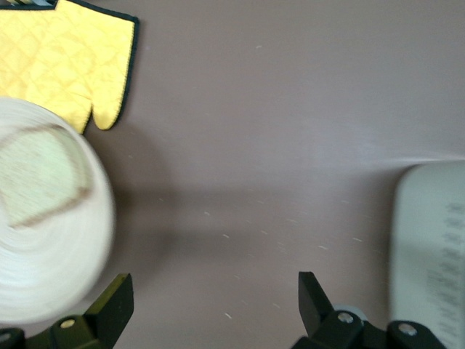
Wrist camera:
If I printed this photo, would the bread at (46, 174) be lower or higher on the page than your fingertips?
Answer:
Higher.
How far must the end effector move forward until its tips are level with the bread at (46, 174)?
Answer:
Approx. 27.6 cm.
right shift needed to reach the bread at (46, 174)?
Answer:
No.
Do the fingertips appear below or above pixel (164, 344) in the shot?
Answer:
Above.
